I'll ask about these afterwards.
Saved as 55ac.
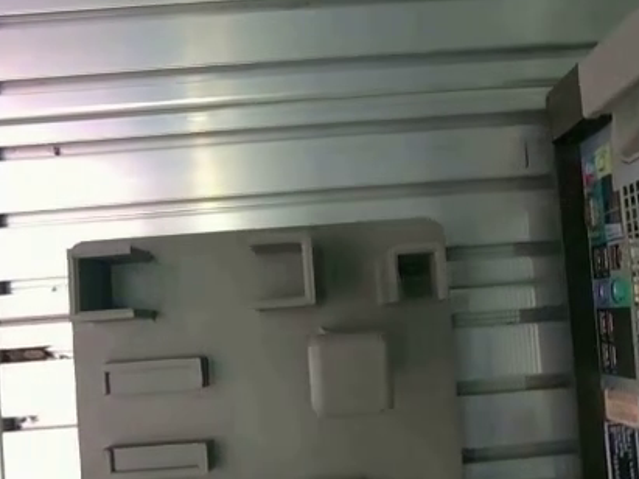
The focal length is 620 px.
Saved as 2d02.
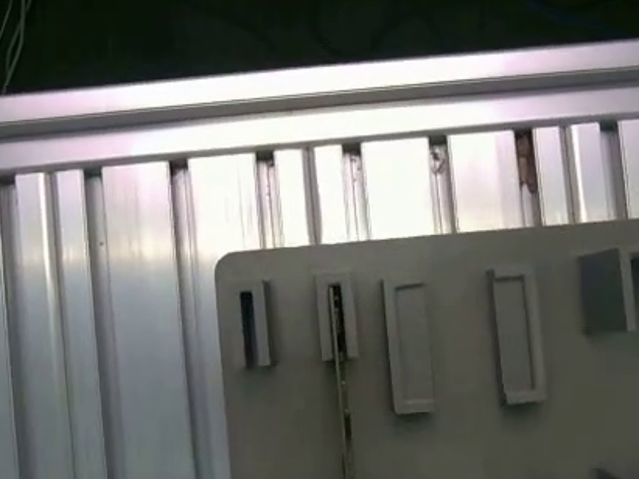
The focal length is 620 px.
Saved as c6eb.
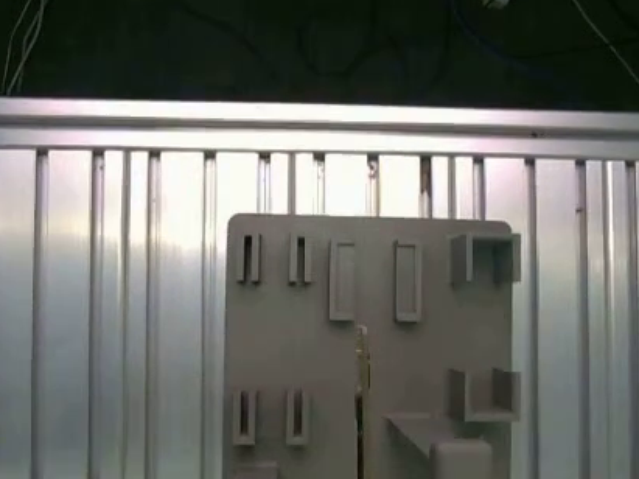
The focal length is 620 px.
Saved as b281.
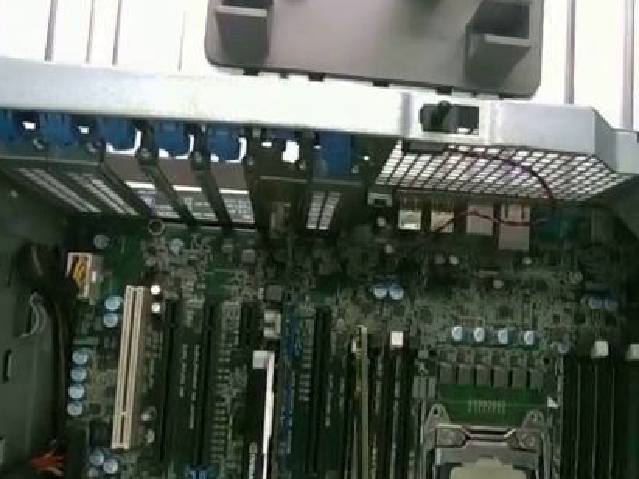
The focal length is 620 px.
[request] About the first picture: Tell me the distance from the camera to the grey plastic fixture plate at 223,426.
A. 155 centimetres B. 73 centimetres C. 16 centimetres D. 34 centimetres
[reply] D.
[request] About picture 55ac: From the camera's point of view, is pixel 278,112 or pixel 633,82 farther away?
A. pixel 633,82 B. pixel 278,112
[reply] B.
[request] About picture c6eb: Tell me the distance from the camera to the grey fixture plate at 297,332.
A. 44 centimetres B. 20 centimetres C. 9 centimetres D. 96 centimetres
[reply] A.
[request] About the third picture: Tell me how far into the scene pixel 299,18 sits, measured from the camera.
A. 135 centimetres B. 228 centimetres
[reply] A.
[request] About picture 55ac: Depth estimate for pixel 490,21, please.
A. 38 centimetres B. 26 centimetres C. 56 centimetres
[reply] A.
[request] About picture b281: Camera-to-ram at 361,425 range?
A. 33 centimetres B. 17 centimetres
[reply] A.
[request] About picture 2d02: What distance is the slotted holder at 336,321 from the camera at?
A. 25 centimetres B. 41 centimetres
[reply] A.
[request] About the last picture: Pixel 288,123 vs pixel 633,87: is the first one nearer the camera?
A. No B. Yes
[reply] B.
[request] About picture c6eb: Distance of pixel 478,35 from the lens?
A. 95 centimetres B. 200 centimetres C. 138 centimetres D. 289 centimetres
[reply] C.
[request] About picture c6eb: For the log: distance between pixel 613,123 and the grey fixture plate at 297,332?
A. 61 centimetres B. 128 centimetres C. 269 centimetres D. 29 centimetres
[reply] D.
